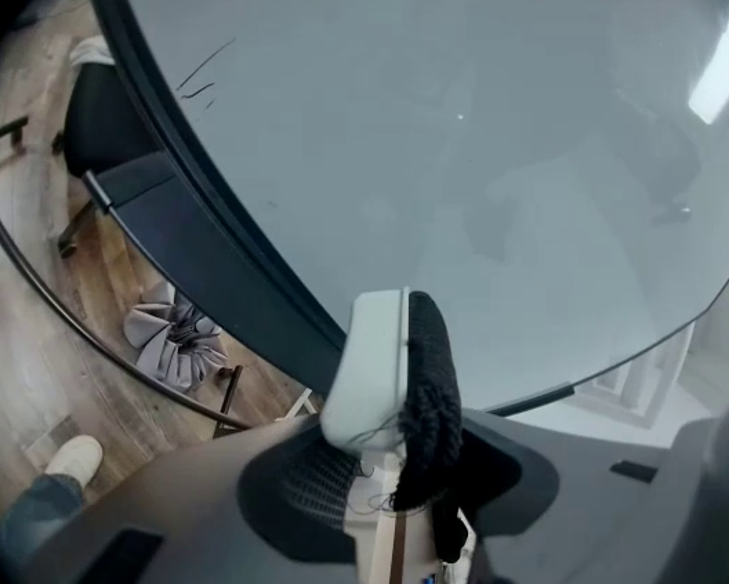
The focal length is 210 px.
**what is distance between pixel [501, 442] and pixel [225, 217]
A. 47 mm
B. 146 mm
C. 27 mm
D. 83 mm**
B

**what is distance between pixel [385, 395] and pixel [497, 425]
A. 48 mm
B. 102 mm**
A

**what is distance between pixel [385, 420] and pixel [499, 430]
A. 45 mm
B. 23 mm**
A

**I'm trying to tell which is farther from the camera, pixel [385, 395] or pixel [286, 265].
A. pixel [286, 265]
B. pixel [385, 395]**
A

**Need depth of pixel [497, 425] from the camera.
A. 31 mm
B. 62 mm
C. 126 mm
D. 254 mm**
B

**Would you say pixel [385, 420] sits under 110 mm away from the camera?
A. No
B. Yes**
B

